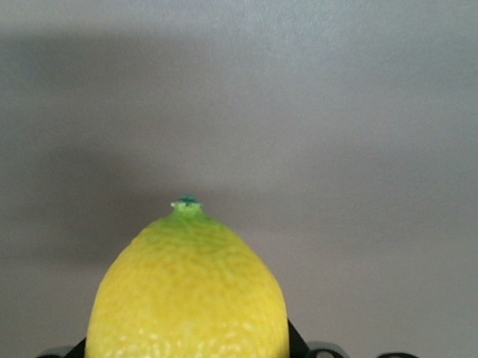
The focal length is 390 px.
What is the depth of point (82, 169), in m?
0.24
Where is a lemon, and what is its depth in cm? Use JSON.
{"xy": [187, 328], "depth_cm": 9.5}
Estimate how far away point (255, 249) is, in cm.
27.7
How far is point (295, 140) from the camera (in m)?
0.25
